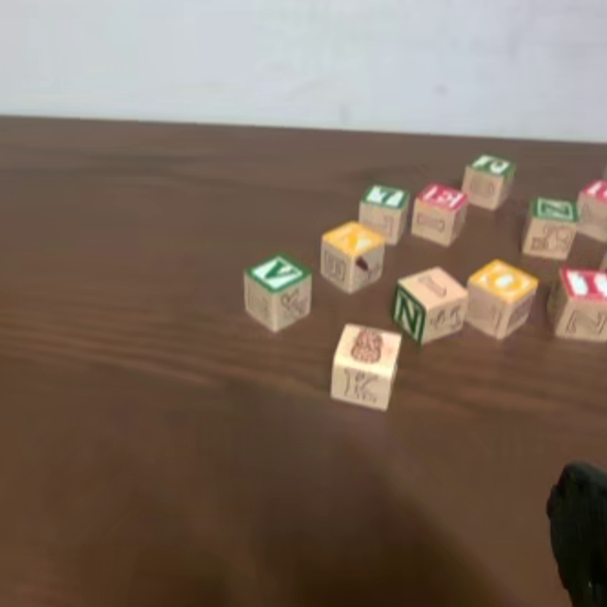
Width of the pale block seen at (350, 243) please.
a. 0.039 m b. 0.060 m c. 0.025 m d. 0.016 m
a
Distance of the pale block seen at (350, 243) from the lens?
a. 0.092 m b. 0.378 m c. 0.187 m d. 0.046 m
b
